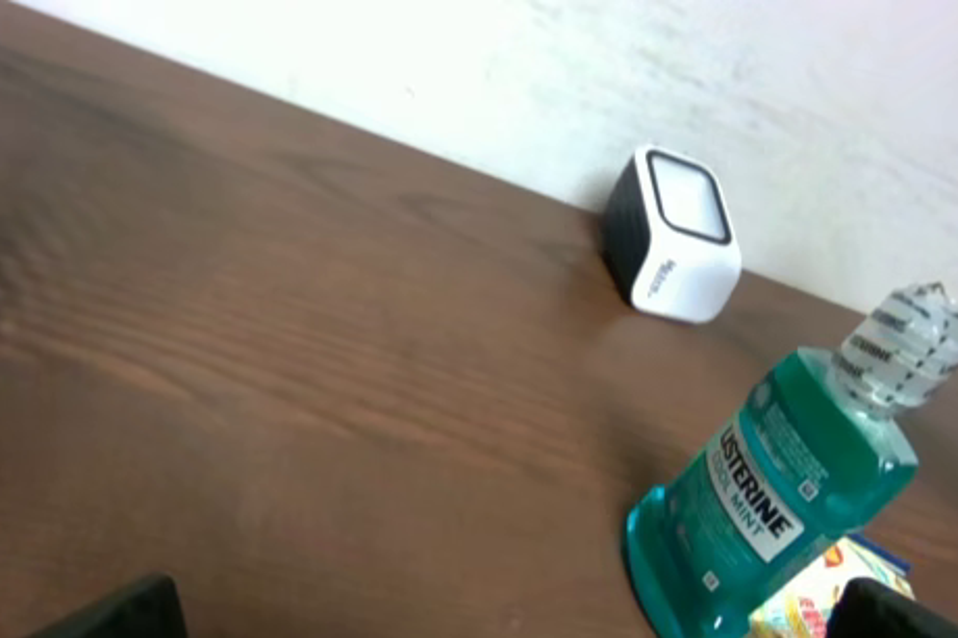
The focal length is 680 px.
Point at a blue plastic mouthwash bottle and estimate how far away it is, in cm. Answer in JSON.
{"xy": [804, 461], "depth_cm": 24.2}
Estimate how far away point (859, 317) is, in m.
0.729
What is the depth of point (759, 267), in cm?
69.1
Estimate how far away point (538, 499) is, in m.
0.337
